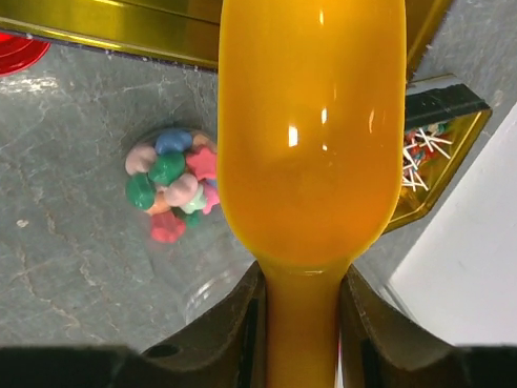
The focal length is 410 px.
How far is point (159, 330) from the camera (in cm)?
49.5
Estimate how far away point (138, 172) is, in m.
0.26
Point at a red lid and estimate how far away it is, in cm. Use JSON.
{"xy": [2, 54], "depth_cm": 18.8}
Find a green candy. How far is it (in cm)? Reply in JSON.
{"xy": [168, 167], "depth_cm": 25.6}
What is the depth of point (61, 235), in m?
0.30
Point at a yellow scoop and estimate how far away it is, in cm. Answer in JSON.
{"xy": [313, 46], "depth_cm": 10.7}
